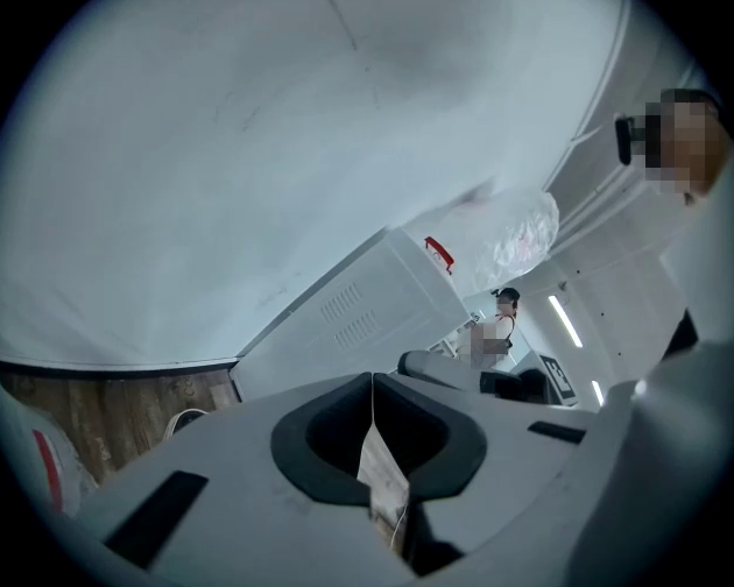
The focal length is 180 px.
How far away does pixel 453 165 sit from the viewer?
0.330 m

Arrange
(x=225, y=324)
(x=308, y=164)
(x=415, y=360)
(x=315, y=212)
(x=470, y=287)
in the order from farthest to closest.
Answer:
(x=470, y=287) → (x=225, y=324) → (x=315, y=212) → (x=308, y=164) → (x=415, y=360)

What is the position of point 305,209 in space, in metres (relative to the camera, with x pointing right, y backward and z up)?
(-0.095, -0.250, 0.132)

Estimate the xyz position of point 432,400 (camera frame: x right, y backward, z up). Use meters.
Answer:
(0.031, -0.073, -0.050)

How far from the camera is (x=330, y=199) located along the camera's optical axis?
260mm

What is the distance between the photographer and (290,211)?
238 millimetres

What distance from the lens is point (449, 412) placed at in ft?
0.203

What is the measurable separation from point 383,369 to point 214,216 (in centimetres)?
40.3

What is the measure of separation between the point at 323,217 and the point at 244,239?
0.440 feet

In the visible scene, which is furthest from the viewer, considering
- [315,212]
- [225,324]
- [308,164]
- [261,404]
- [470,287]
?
[470,287]

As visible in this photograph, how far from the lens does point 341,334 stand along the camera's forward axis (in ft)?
1.334

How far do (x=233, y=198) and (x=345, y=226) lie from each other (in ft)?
0.682

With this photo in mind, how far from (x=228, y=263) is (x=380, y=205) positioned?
301 mm

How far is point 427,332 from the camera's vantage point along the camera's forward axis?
1.131ft

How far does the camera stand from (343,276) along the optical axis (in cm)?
42.3

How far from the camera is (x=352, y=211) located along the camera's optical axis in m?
0.312

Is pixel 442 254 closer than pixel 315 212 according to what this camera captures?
No

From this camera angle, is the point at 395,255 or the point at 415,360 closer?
the point at 415,360

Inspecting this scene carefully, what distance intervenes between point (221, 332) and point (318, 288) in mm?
288

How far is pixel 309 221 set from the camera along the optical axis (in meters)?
0.277

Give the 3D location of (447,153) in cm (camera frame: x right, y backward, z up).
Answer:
(16.7, -28.6, 29.0)

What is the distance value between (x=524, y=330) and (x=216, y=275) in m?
4.286
